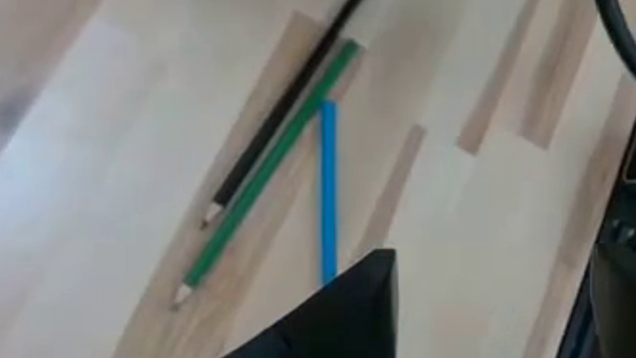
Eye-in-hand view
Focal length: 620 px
Checking: how far is the point at 468,253 from my camera right now?
A. 67.5 centimeters
B. 36.4 centimeters

B.

Judging from the image, how far is the point at 207,200 from the point at 454,267?
A. 20.5 centimeters
B. 10.2 centimeters
C. 14.4 centimeters

C.

Say the depth of the point at 454,267.
A. 384.9 centimeters
B. 79.5 centimeters
C. 175.0 centimeters
D. 36.2 centimeters

D.

closest to cam between the point at 468,37 and the point at 10,270?
A. the point at 468,37
B. the point at 10,270

B.

Distance of the point at 499,307 from camera < 20 centimeters?
A. No
B. Yes

A.

depth of the point at 207,200
A. 3.9 centimeters
B. 16.6 centimeters
C. 8.0 centimeters
D. 34.2 centimeters

D.

How far off is the point at 499,307 from the point at 10,270?
A. 25.6 centimeters
B. 41.8 centimeters

A.

What depth does the camera see the point at 414,138 at?
A. 63.5 centimeters
B. 191.4 centimeters
C. 110.3 centimeters
D. 36.6 centimeters

D.

